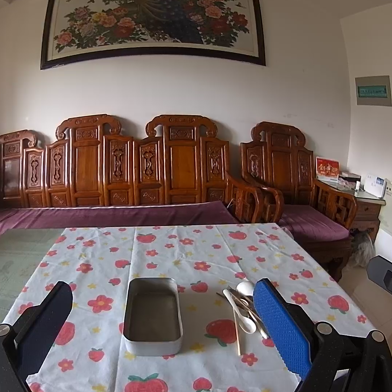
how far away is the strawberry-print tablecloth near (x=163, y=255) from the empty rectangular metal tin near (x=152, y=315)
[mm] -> That's roughly 286 mm.
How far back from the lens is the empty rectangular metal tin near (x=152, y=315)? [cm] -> The empty rectangular metal tin near (x=152, y=315) sits about 48 cm away.
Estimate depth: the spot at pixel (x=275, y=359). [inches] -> The camera is 14 in from the spot at pixel (x=275, y=359).
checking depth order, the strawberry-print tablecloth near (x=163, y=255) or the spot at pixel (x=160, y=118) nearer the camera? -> The strawberry-print tablecloth near (x=163, y=255), it seems.
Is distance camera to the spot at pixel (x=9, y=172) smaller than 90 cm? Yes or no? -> no
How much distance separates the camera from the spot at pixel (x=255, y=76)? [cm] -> That's 161 cm.
